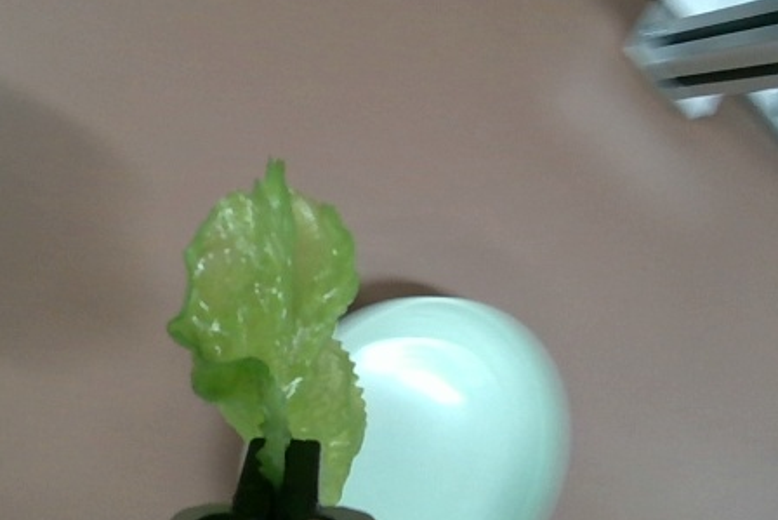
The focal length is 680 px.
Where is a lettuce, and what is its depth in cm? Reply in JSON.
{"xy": [271, 254], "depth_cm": 17.2}
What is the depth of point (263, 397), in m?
0.173
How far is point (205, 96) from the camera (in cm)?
35.1
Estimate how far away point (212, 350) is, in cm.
17.3
